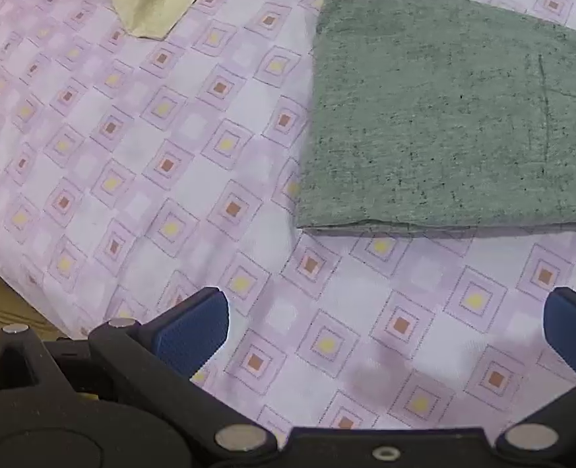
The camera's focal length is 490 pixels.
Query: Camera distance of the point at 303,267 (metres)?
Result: 0.346 metres
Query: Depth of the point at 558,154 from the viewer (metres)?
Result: 0.290 metres
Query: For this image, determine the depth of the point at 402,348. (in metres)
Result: 0.320 metres
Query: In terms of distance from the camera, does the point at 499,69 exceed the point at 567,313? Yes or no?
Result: yes
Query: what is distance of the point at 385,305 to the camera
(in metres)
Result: 0.329 metres
